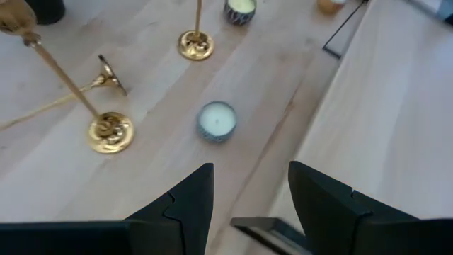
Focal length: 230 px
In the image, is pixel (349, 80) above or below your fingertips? above
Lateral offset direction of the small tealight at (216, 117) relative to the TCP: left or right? left
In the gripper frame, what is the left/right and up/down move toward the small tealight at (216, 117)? left 30 mm, then down 47 mm
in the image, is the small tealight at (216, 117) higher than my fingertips yes
